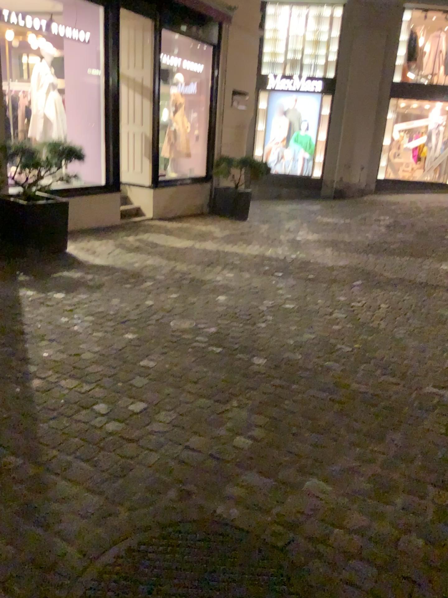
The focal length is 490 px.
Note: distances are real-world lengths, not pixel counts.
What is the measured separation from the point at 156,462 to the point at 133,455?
0.11 metres

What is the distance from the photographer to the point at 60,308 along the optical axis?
13.0 ft

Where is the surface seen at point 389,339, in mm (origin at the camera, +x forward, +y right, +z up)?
(3502, 1183, -328)

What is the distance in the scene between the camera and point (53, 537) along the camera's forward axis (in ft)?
5.31

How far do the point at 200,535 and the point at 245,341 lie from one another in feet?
5.97

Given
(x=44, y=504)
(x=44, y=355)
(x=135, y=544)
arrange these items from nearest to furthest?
(x=135, y=544) < (x=44, y=504) < (x=44, y=355)

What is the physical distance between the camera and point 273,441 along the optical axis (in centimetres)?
221

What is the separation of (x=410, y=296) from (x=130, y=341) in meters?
2.70

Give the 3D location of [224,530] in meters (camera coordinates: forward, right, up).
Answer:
(1.67, 0.00, -0.81)

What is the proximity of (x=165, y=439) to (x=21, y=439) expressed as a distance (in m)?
0.63

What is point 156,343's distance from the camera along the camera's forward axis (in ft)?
10.8

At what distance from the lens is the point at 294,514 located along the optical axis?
1.75m

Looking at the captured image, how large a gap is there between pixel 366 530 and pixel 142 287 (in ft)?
11.0

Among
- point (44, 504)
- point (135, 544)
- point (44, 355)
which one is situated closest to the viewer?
point (135, 544)

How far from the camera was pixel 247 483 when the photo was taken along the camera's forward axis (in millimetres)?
1907

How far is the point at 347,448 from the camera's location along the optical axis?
2.17 m

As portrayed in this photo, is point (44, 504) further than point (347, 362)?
No

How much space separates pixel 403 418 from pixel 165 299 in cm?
242

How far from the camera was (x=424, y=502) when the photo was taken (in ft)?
6.04

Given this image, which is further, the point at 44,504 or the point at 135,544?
the point at 44,504

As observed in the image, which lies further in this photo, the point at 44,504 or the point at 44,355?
the point at 44,355

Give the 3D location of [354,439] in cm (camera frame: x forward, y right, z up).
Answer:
(225, 60, -67)

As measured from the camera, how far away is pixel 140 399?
254 cm
